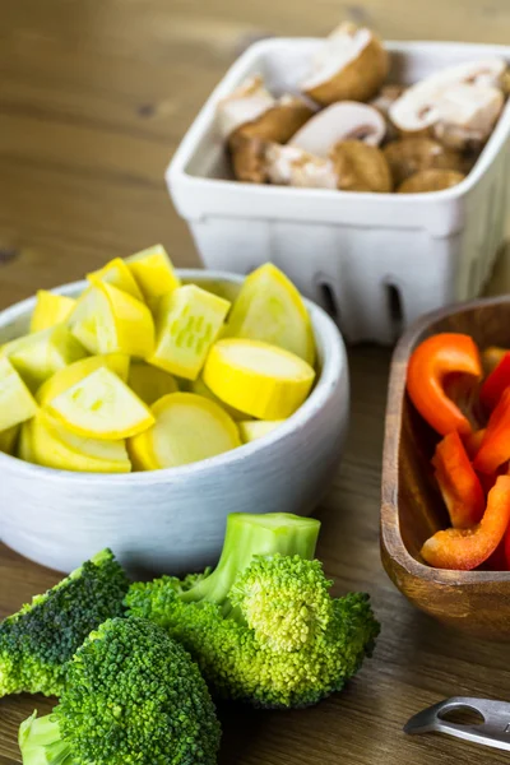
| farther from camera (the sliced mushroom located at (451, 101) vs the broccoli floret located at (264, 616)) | the sliced mushroom |
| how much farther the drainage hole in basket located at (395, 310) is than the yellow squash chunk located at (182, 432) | 13.2 cm |
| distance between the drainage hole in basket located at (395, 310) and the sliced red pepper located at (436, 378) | 12.6 cm |
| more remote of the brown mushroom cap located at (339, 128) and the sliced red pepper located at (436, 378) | the brown mushroom cap |
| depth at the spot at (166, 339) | 65.4 cm |
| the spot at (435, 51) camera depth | 80.5 cm |
